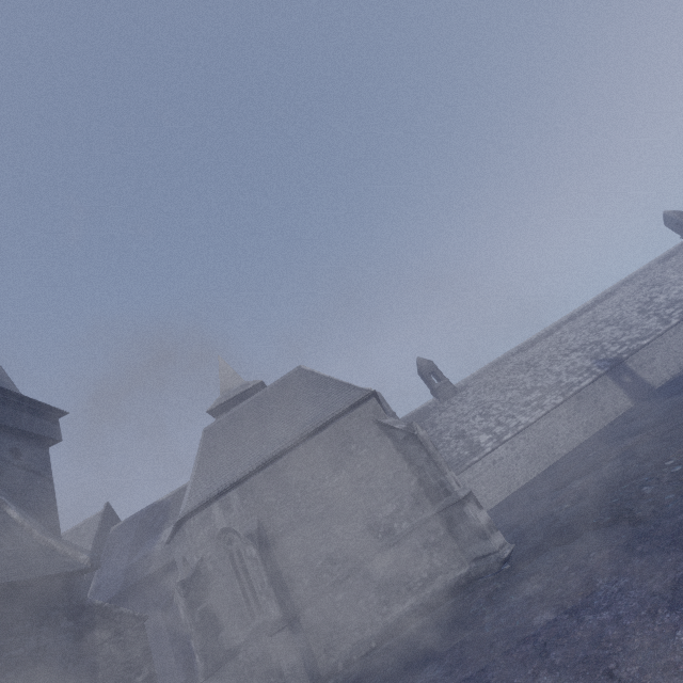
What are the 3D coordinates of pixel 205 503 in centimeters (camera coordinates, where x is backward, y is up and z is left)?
(-1482, -702, 590)

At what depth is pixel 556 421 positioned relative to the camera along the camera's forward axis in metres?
24.8

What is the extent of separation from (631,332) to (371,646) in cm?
3105

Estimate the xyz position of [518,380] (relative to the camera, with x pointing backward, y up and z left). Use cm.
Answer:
(-2958, -337, -1530)

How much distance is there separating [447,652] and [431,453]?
5.64 meters

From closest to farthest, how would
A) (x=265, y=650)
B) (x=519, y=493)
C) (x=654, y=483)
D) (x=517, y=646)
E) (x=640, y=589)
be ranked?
(x=640, y=589) < (x=517, y=646) < (x=654, y=483) < (x=265, y=650) < (x=519, y=493)

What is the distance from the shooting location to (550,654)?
247 inches

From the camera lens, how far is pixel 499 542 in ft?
37.4

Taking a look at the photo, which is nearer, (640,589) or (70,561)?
(640,589)

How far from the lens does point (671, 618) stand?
17.4ft

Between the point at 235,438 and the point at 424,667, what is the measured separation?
12220 mm

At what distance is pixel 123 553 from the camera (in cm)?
2028

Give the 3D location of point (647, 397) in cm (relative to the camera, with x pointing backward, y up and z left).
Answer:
(-2428, -398, -2174)

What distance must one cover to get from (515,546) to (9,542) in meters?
16.9

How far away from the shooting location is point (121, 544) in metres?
21.0

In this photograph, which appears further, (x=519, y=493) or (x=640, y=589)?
(x=519, y=493)

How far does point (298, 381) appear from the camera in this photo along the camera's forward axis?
739 inches

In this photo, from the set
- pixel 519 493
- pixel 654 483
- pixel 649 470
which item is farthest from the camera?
pixel 519 493

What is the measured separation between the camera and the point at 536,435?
80.2 feet

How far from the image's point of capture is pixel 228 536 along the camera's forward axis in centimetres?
1457

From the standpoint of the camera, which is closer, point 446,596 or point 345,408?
point 446,596

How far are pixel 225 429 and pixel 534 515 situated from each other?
15.5m

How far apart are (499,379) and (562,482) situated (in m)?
14.7
